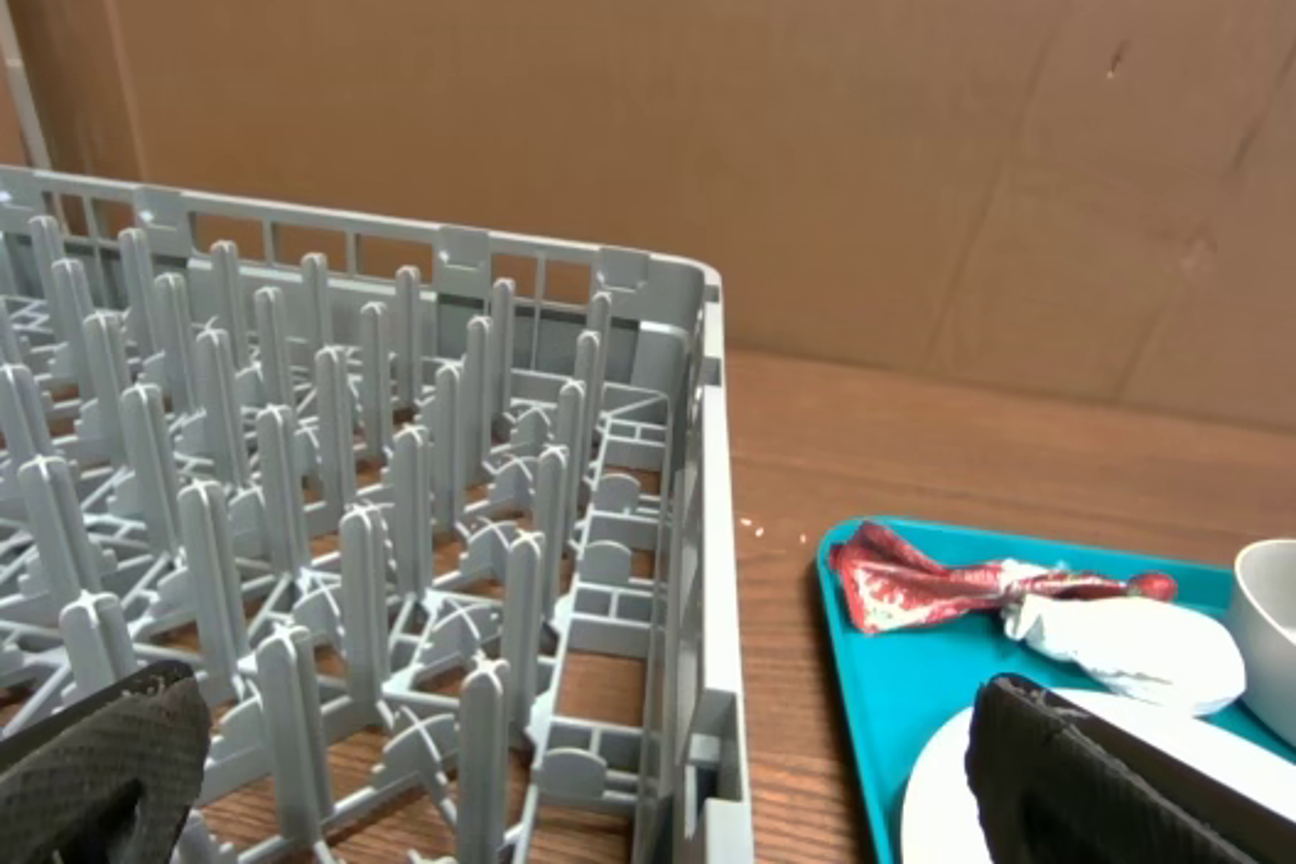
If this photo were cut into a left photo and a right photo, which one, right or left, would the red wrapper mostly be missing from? left
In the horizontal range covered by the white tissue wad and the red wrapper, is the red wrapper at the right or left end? left
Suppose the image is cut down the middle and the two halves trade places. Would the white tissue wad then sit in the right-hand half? no
